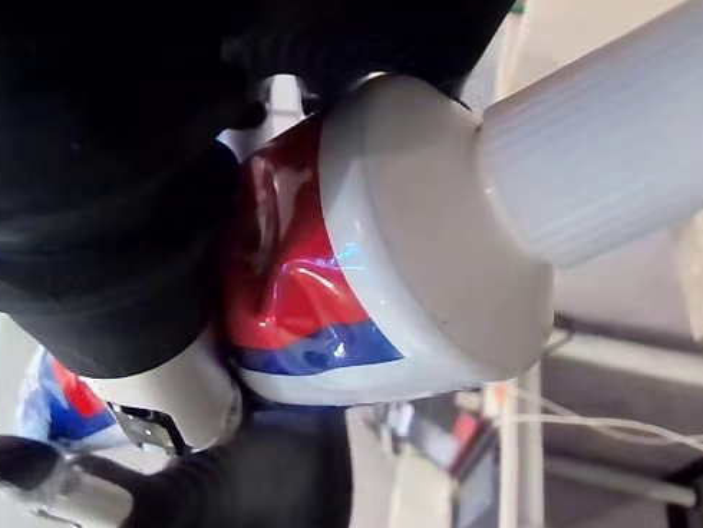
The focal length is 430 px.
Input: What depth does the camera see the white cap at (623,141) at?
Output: 6.1 centimeters
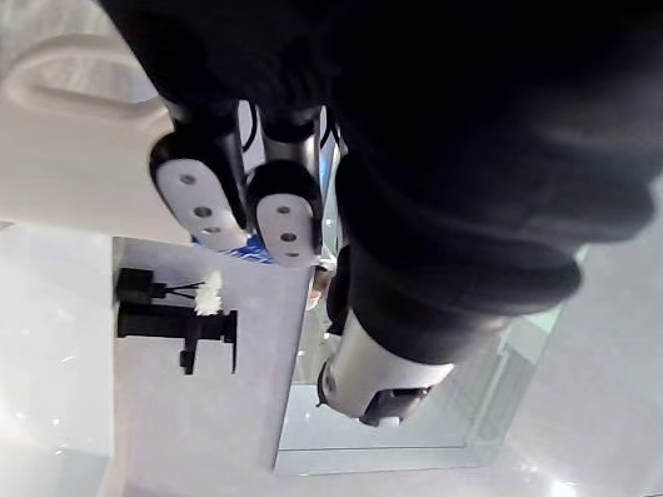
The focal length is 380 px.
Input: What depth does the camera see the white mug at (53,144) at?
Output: 18.6 centimeters
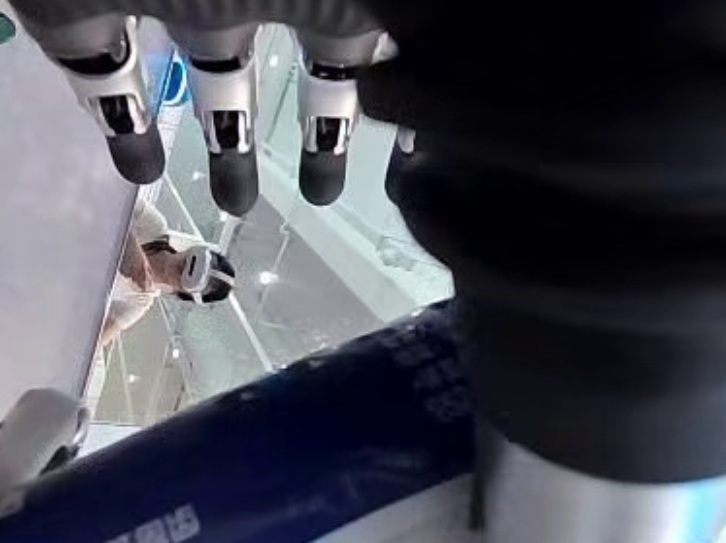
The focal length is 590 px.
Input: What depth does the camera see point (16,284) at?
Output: 62.0 centimeters
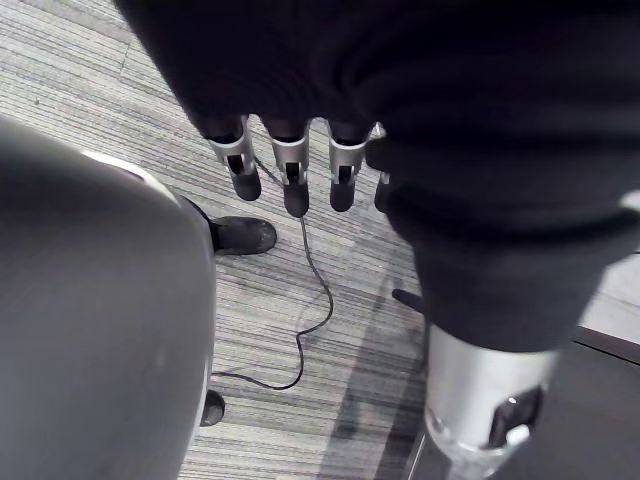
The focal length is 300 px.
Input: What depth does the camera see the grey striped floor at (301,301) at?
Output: 59.4 centimeters
